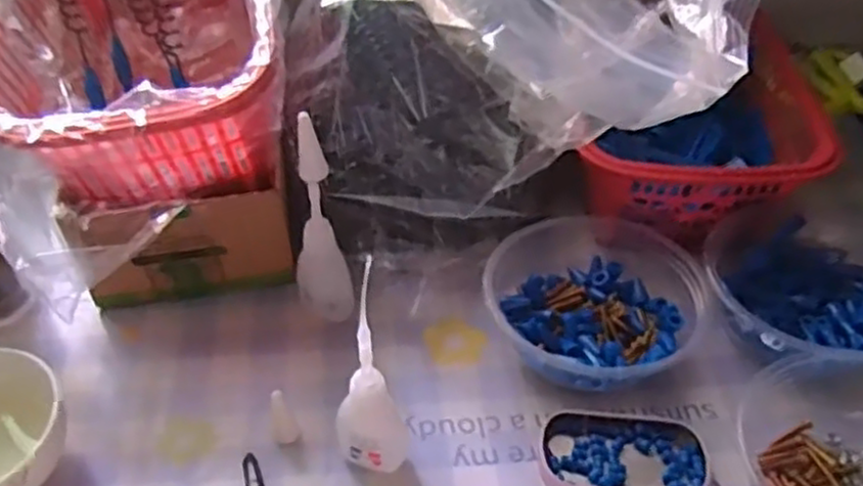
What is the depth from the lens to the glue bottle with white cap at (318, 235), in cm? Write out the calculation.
Opposite edges: (298, 113), (342, 321)
Actual size across the line of sight ≈ 11.6 cm
Size in pixels = sqrt((342 - 298)^2 + (321 - 113)^2) = 213 px
Focal length ≈ 740 px
Distance = focal length * actual size / size in pixels = 740 * 11.6 / 213 = 40.3 cm
